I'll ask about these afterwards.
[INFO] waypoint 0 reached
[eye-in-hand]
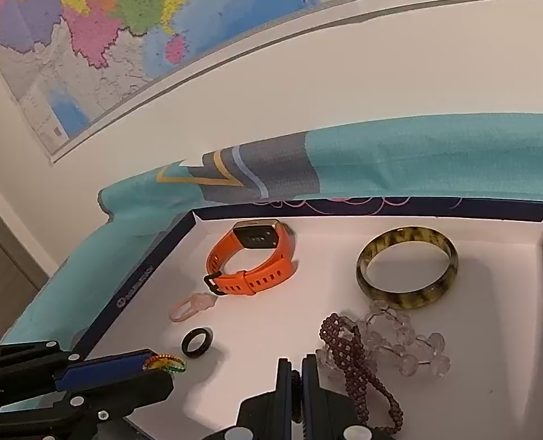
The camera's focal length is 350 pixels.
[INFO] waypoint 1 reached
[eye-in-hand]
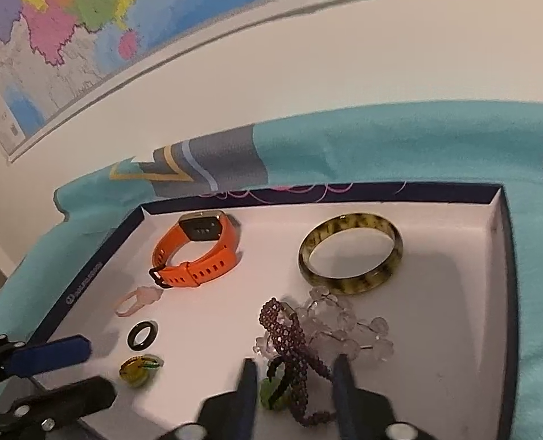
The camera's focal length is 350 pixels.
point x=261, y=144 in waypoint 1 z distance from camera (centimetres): 32
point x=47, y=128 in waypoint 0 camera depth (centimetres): 59
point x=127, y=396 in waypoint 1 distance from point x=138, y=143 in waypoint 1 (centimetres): 32
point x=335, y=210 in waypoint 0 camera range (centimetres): 24
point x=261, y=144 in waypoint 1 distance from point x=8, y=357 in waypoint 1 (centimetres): 27
